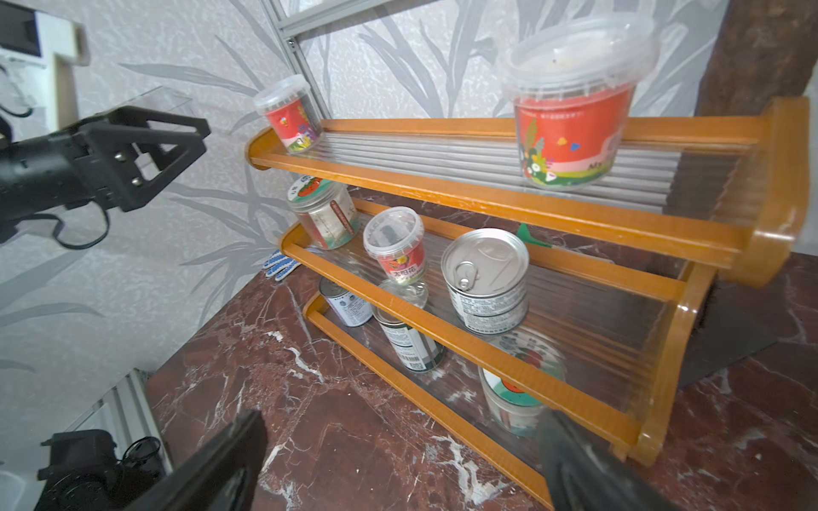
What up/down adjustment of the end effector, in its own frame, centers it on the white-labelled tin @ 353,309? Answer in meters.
0.201 m down
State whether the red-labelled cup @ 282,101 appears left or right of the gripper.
left
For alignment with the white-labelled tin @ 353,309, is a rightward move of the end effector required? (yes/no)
no
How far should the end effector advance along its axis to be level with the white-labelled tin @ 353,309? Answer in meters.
0.334 m
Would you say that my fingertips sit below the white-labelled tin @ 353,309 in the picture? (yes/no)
yes
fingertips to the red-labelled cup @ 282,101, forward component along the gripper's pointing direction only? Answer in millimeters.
305 mm
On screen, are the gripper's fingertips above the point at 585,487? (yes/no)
yes
